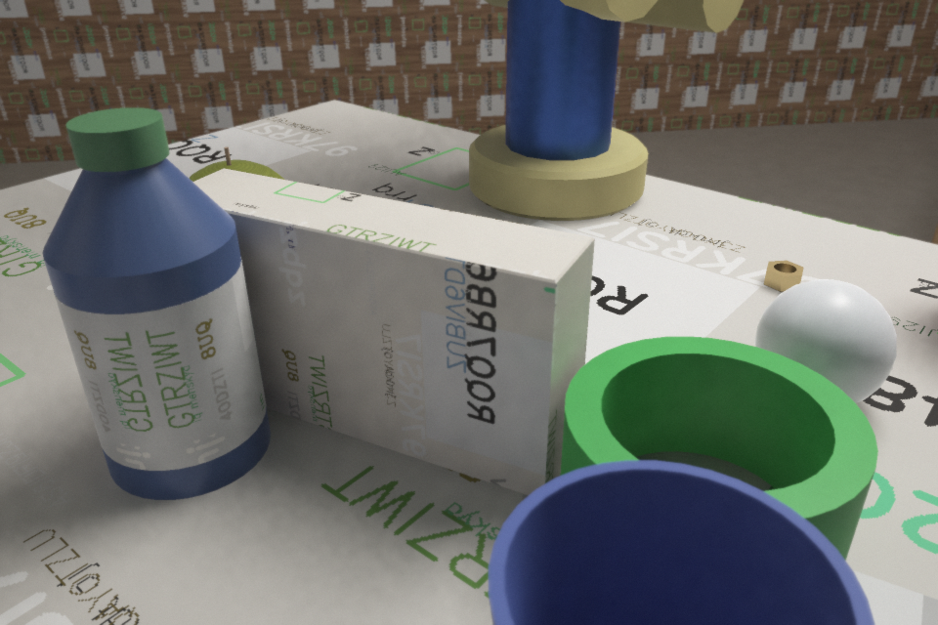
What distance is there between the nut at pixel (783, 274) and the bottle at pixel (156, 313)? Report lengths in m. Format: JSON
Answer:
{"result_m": 0.335}
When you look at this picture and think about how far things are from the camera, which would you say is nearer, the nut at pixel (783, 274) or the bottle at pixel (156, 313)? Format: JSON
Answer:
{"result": "bottle"}
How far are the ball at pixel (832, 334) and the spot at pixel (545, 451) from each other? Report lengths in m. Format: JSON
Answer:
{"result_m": 0.130}
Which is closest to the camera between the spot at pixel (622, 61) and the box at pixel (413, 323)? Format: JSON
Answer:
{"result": "box at pixel (413, 323)"}
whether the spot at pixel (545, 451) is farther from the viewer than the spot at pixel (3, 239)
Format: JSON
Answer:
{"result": false}
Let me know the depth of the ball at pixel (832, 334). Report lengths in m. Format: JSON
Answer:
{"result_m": 0.316}
